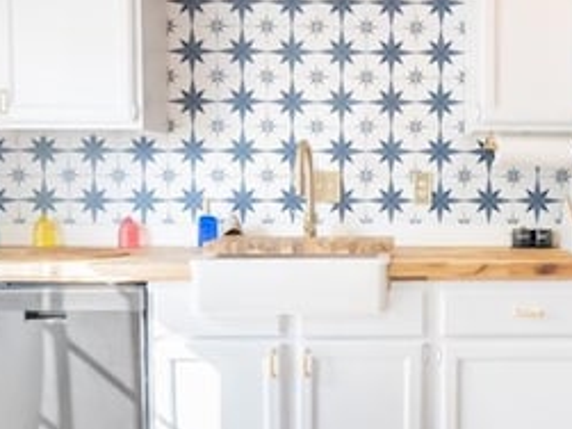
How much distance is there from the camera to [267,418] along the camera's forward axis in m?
2.40

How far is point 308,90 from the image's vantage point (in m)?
2.99

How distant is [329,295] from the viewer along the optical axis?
2.28m

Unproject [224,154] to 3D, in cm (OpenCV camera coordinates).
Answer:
(-23, -24, 306)

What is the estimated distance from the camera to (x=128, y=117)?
9.06 feet

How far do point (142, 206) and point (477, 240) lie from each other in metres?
1.35

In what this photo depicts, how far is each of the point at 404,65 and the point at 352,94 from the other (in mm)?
242

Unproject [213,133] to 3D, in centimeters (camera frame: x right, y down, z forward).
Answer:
(-27, -32, 306)

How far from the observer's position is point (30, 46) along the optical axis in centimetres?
280

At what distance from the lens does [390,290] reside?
2.32m

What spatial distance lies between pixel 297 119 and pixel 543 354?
136 centimetres

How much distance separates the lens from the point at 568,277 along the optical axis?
222cm

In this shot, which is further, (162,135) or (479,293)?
(162,135)

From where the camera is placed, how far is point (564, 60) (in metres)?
2.48

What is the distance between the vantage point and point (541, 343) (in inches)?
88.8

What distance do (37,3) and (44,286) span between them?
3.30ft

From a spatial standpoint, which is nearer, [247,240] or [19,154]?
[247,240]

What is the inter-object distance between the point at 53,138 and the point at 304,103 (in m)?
1.00

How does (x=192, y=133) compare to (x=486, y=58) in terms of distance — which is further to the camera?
(x=192, y=133)

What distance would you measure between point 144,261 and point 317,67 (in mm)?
1048

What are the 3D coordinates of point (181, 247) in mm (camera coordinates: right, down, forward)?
(-394, 132, 3035)
